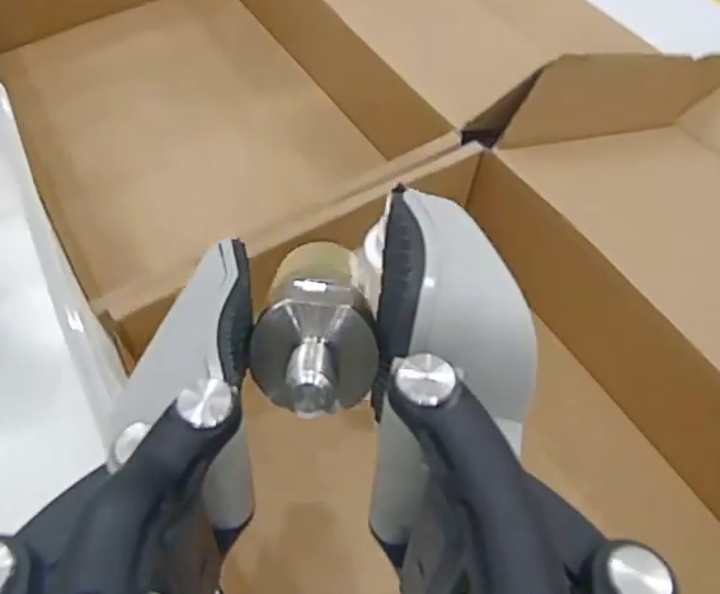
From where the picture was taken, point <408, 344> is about 0.103 m away.
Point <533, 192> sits 0.312 m from the camera.
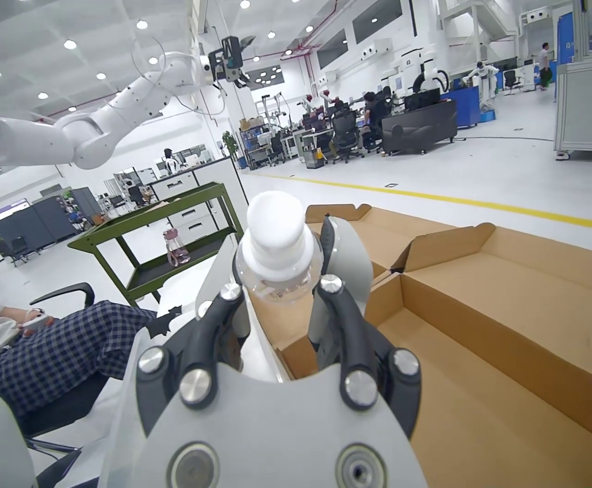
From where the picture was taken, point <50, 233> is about 4.109 m away.
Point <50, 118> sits 5.383 m from the camera.
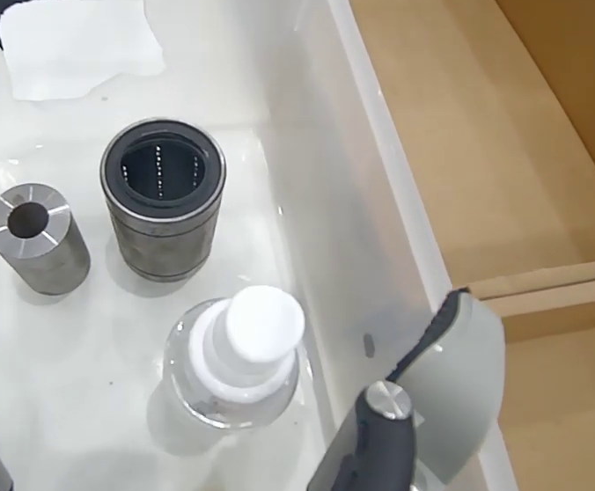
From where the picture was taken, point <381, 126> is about 0.165 m away.
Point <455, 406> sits 0.092 m from the camera.
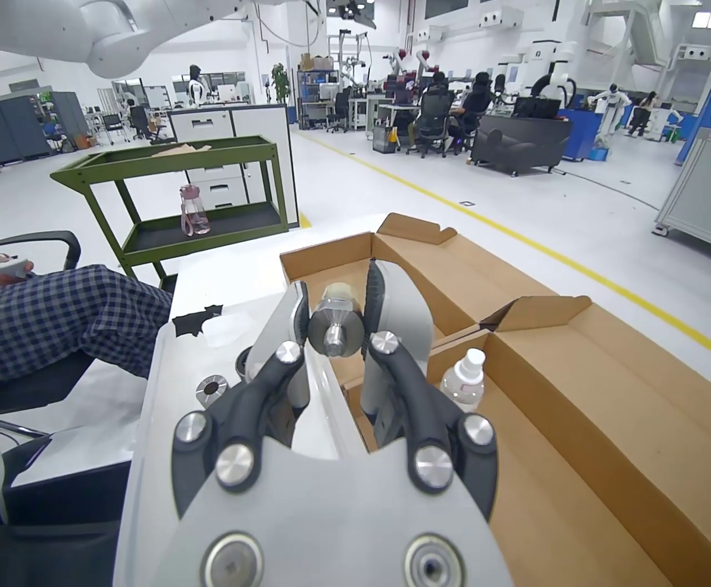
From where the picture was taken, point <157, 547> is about 0.240 m away.
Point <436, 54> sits 5.954 m from the camera.
